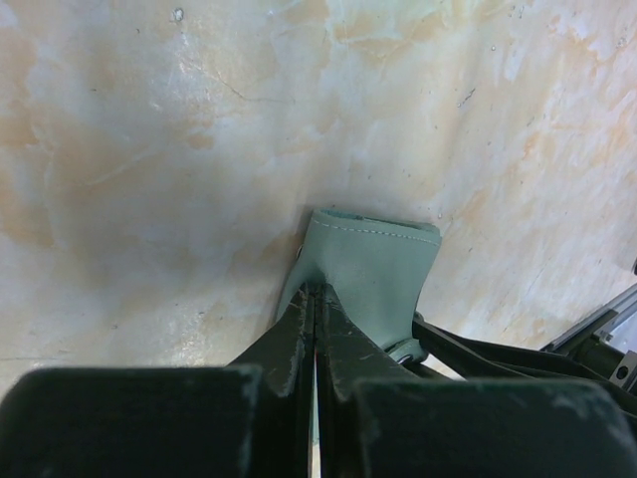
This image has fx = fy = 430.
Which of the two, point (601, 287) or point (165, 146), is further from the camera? point (601, 287)
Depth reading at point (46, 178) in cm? 9.2 cm
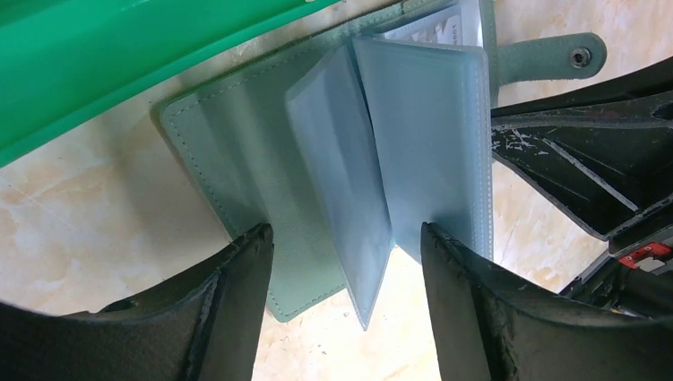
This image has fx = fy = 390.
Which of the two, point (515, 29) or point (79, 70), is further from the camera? point (515, 29)
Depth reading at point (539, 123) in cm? 16.4 cm
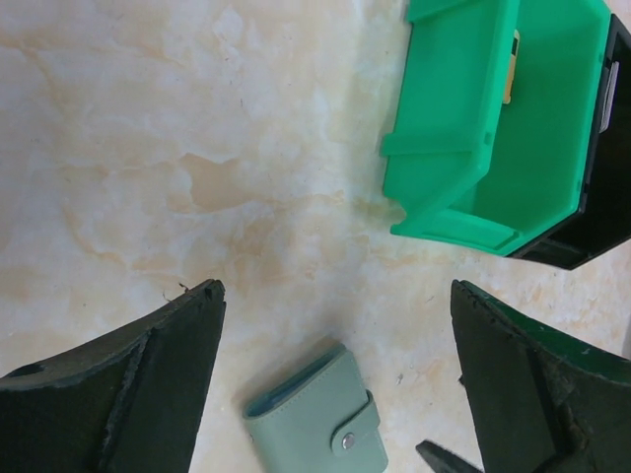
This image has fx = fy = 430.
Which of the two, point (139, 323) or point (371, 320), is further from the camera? point (371, 320)
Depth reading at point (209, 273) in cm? 22.5 cm
